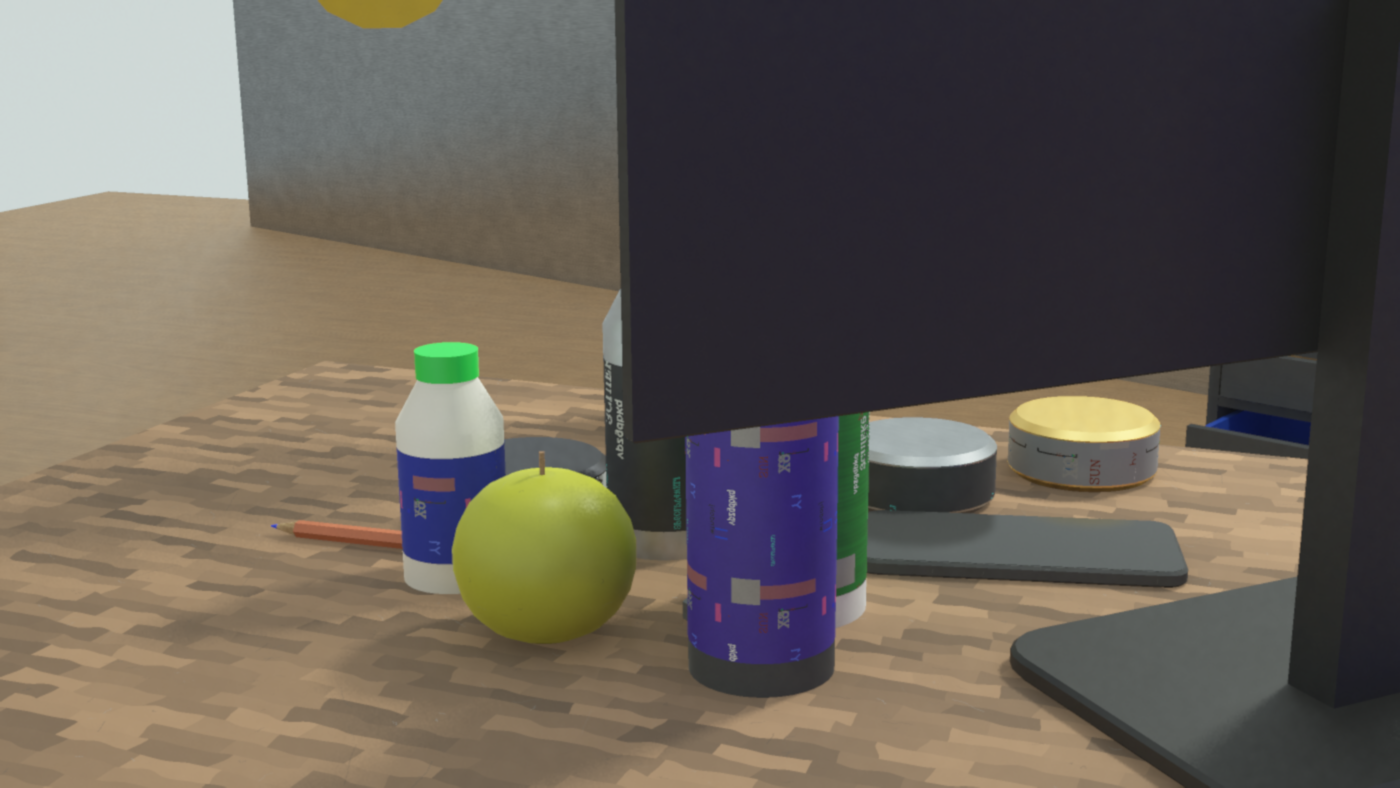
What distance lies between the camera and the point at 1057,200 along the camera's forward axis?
1.859 ft

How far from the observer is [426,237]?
17.055 ft

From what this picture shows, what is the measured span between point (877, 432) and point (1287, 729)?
0.339 m

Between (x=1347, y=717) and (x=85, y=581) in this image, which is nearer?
(x=1347, y=717)

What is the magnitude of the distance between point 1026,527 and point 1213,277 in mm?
273

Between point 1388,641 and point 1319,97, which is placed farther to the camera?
point 1388,641

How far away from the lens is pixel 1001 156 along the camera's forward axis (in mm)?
553

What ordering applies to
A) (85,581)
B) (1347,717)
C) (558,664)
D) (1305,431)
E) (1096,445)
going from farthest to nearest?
(1305,431) > (1096,445) > (85,581) > (558,664) > (1347,717)

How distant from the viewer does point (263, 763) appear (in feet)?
2.062

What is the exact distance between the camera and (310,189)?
5555mm

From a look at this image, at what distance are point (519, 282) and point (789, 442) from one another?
4213mm

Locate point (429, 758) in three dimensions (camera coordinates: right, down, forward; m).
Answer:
(-0.103, 0.138, 0.631)

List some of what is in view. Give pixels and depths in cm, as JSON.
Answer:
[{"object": "pencil", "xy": [343, 533], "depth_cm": 85.7}, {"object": "can", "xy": [930, 466], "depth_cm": 87.7}]

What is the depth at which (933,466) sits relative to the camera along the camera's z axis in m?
0.877

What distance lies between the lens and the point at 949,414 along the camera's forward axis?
3.422 meters

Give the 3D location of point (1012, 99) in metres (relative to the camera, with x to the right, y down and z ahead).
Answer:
(0.103, -0.097, 0.550)

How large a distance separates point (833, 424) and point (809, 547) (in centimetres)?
5.0

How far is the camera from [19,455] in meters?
3.197
